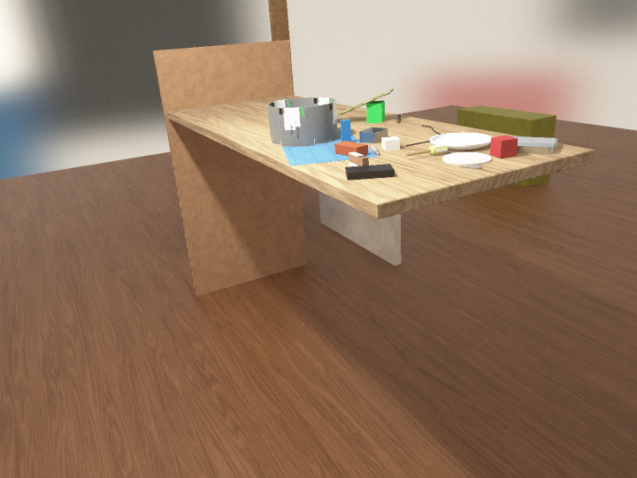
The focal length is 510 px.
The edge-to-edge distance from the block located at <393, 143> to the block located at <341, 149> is 5.5 centimeters.
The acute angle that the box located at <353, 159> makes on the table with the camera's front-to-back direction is 24°.
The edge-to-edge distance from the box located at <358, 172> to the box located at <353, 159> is 1.1 centimeters.
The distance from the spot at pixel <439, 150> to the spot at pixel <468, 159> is 8.4 centimeters.
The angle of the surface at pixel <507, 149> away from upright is 0°.
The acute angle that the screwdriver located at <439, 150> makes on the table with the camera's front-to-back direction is 68°.
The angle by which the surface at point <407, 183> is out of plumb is 90°.
